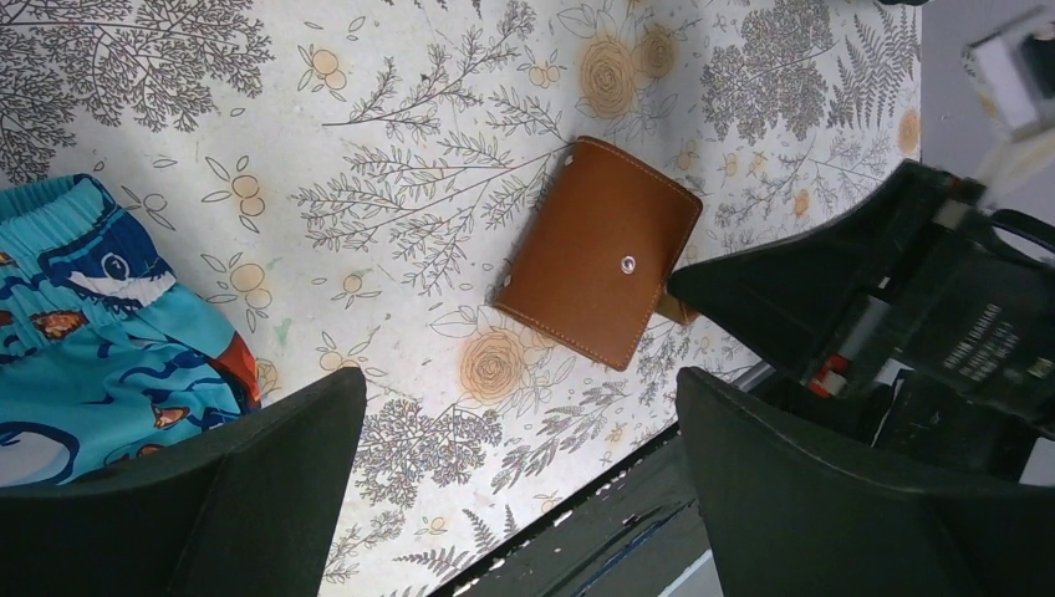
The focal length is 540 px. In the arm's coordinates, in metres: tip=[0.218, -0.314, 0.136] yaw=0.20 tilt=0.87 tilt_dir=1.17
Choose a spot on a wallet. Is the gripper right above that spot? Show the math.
Wallet: pixel (606, 239)
Where the gripper would land: (377, 303)
Offset right in the picture ≈ 0.111 m
Offset up in the picture ≈ 0.028 m
Picture right, in the arm's axes = (cos(yaw), sin(yaw)) = (cos(0.20), sin(0.20)) = (0.980, 0.199)
Picture up, in the arm's axes = (-sin(yaw), cos(yaw)) = (-0.199, 0.980)
Move = offset right × picture right + offset up × picture up = 0.111 × (0.980, 0.199) + 0.028 × (-0.199, 0.980) = (0.103, 0.050) m
New position = tip + move = (0.218, -0.314) + (0.103, 0.050) = (0.321, -0.264) m
Length of the move = √(0.103² + 0.050²) = 0.114 m
Lined up (within 0.02 m)? 0.114 ≥ 0.02, so no
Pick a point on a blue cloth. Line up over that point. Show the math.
Blue cloth: pixel (118, 384)
Where the gripper would land: (377, 303)
Offset right in the picture ≈ -0.099 m
Offset up in the picture ≈ -0.015 m
Picture right, in the arm's axes = (cos(yaw), sin(yaw)) = (cos(0.20), sin(0.20)) = (0.980, 0.199)
Picture up, in the arm's axes = (-sin(yaw), cos(yaw)) = (-0.199, 0.980)
Move = offset right × picture right + offset up × picture up = -0.099 × (0.980, 0.199) + (-0.015) × (-0.199, 0.980) = (-0.094, -0.034) m
New position = tip + move = (0.218, -0.314) + (-0.094, -0.034) = (0.124, -0.348) m
Length of the move = √((-0.094)² + (-0.034)²) = 0.100 m
Lined up before moving (within 0.02 m)? 0.100 ≥ 0.02, so no
